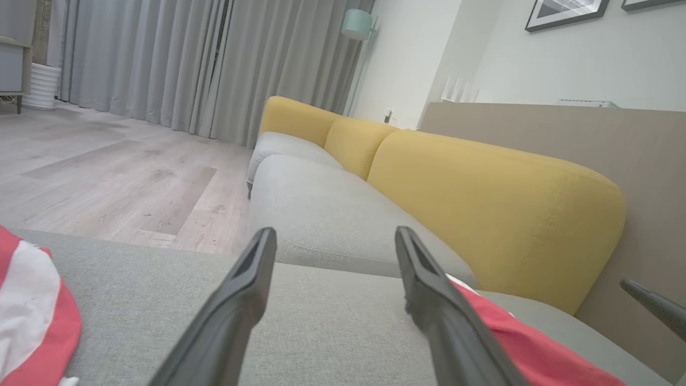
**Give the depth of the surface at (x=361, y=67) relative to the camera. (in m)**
3.421 m

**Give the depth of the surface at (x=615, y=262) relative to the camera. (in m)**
0.810 m

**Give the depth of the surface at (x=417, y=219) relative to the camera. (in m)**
1.179 m

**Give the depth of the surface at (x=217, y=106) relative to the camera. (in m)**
3.341 m

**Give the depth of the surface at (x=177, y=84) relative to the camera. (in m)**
3.165 m

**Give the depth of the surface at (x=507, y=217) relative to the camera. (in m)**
0.808 m

